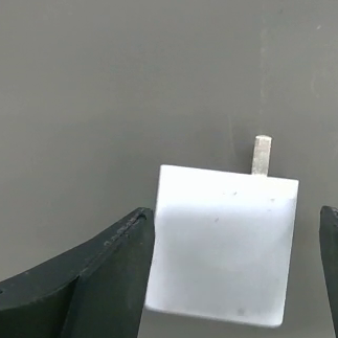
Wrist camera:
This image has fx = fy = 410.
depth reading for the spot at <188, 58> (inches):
7.1
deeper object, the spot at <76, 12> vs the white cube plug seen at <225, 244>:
spot at <76, 12>
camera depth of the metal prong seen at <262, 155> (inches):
6.5
